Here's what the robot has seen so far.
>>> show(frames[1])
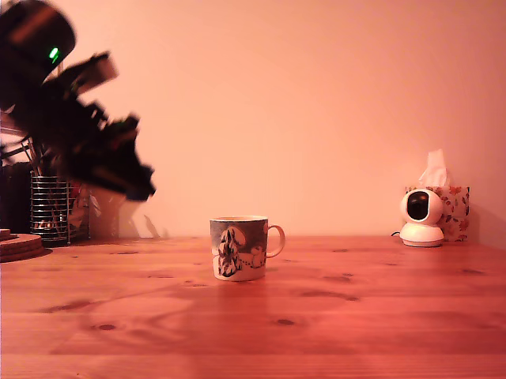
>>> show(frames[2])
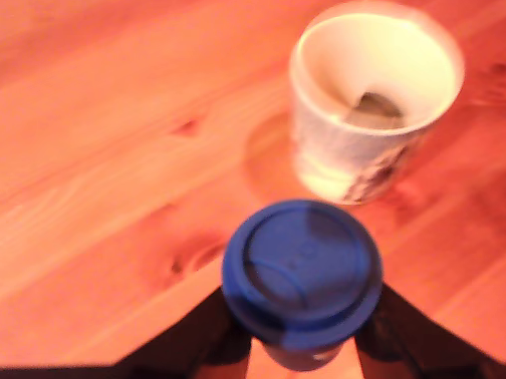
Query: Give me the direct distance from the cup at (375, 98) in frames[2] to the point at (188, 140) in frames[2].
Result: 12.3 cm
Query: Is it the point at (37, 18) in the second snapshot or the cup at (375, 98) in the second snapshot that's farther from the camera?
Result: The point at (37, 18) in the second snapshot
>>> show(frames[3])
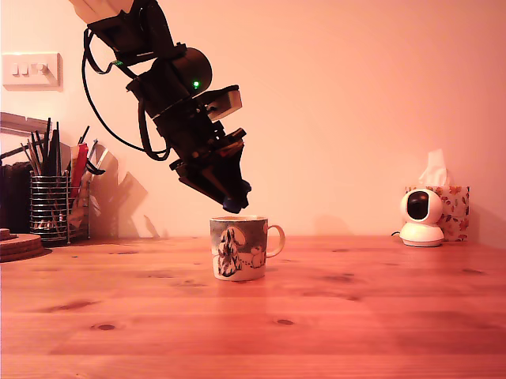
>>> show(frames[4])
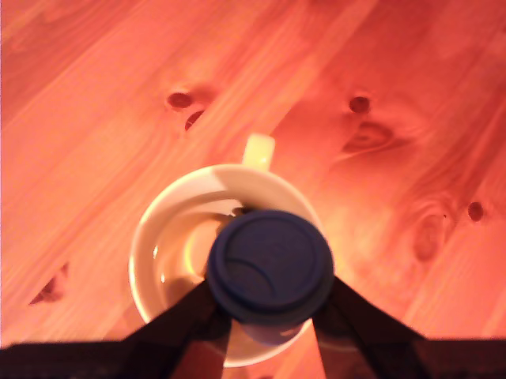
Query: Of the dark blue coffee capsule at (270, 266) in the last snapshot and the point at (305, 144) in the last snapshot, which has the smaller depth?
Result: The dark blue coffee capsule at (270, 266) in the last snapshot
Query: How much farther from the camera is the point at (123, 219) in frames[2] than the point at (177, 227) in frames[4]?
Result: 7.9 cm
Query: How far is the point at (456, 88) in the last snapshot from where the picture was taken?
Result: 27.5 cm
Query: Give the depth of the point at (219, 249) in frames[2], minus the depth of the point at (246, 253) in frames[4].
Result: 16.1 cm
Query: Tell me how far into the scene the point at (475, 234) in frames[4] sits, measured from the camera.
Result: 24.5 cm
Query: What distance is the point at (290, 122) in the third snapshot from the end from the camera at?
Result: 30.7 cm
